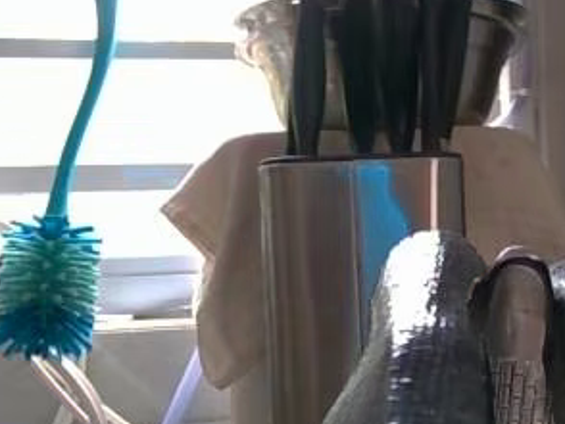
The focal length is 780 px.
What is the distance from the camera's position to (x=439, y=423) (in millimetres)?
59

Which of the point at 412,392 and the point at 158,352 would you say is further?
the point at 158,352

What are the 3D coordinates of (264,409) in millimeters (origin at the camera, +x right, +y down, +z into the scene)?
(-11, 125, 489)

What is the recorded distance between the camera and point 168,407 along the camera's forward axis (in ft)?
1.930

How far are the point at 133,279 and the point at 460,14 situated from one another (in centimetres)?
38.2

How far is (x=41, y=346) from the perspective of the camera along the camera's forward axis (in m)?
0.473

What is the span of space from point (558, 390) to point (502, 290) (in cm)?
1.3

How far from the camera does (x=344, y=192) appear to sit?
1.292ft

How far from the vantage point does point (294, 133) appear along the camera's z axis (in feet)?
1.477

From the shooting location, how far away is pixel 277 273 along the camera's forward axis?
409 mm

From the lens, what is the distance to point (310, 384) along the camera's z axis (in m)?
0.395

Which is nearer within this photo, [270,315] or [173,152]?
[270,315]

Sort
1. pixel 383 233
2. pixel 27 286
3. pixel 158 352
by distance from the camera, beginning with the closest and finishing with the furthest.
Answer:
pixel 383 233
pixel 27 286
pixel 158 352

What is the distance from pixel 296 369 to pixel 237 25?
26.6 cm

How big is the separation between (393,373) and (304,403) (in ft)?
1.123

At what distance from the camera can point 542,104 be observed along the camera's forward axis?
66.2cm

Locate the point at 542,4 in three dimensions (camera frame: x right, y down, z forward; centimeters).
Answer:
(22.9, -18.4, 66.6)
